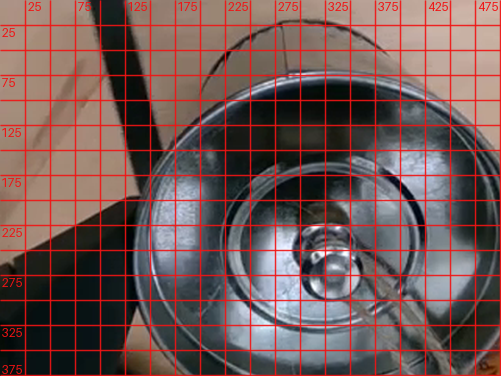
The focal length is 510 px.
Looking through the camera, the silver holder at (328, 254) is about 88mm away.
